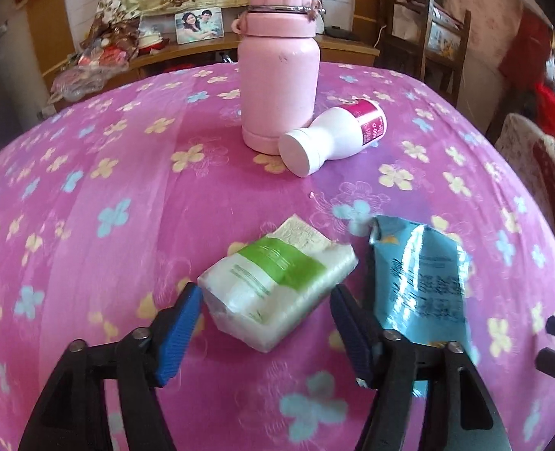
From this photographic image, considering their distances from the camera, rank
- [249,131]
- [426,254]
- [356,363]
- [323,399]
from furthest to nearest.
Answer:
1. [249,131]
2. [426,254]
3. [323,399]
4. [356,363]

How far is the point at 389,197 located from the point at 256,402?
18.3 cm

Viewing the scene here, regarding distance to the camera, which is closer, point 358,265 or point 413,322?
point 413,322

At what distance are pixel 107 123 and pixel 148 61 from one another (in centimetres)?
87.6

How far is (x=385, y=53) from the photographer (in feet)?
3.589

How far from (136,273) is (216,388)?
3.64 inches

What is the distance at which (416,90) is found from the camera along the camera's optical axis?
41.0 centimetres

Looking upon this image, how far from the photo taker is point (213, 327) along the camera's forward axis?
4.81 inches

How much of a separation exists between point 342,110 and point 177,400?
0.244 meters

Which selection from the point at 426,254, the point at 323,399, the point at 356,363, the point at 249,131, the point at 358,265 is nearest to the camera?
the point at 356,363

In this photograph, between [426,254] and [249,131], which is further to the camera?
[249,131]

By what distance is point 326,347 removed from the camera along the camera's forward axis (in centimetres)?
11.8

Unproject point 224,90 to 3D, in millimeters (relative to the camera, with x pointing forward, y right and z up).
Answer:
(320, -81, 212)

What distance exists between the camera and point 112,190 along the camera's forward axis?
0.187m

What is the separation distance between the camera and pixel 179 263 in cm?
14.6

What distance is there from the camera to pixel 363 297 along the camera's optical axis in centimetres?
13.6

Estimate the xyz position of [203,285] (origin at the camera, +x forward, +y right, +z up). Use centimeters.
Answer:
(11.8, -3.9, -3.2)

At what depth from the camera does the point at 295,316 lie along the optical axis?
11.2 centimetres

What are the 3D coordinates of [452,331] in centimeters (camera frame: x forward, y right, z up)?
(9.2, 9.6, -5.6)

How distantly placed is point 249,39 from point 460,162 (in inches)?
11.55

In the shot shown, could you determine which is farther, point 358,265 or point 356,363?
point 358,265

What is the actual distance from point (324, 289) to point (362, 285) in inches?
1.36

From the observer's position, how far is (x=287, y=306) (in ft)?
0.368
